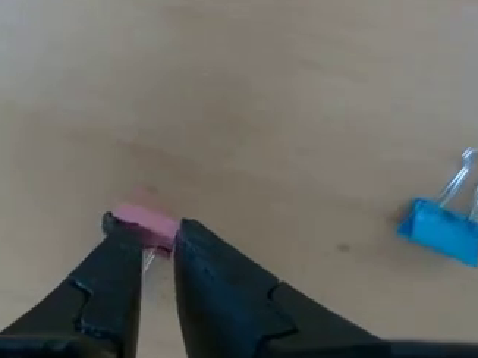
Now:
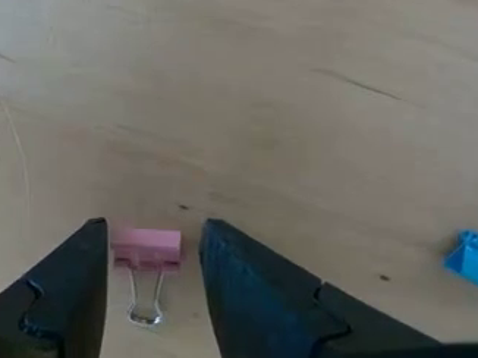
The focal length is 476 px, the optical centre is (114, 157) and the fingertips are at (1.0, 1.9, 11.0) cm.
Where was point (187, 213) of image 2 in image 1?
[169, 197]
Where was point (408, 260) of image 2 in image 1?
[366, 228]
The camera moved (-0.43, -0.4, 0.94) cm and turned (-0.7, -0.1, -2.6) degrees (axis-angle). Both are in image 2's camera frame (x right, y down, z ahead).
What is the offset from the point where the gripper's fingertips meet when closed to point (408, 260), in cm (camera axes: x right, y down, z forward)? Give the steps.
Match in image 1: (366, 228)
Lens distortion: small
Without the rotation = (366, 228) rotated by (0.7, 0.1, 2.6) degrees = (363, 233)
Shift in x = 363 - 408 = -45 px
Pixels from centre = 363 - 114 = 249 px
Depth = (focal length * move right - pixels from centre * move ahead) / shift = (476 * (-0.43) - 249 * 0.94) / (-45) = (-204.68 - 234.06) / (-45) = -438.74 / (-45) = 9.7 cm
Right of the camera = (x - centre x) * depth / focal length = (408 - 114) * 9.7 / 476 = 6.0 cm
Down from the camera = (y - centre y) * depth / focal length = (260 - 157) * 9.7 / 476 = 2.1 cm
Offset = (right, down, depth) - fingertips = (6.0, 2.1, 9.7) - (1.0, 1.9, 11.0) = (5.0, 0.2, -1.3) cm
Between the fingers? no
